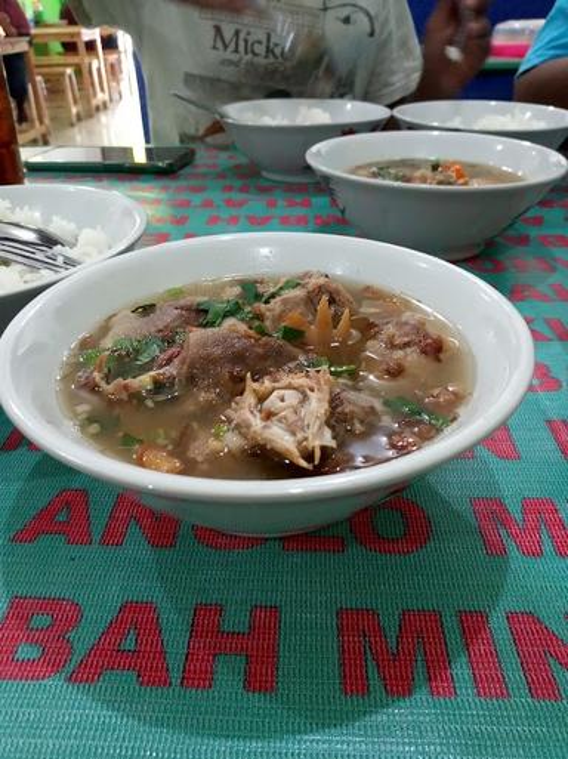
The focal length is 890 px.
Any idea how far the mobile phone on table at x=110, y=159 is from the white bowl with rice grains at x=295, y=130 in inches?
About 7.6 inches
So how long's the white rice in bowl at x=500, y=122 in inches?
About 3.8 inches
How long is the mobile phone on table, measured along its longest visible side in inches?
About 6.5 inches
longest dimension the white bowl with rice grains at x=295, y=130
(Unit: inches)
About 5.7 inches
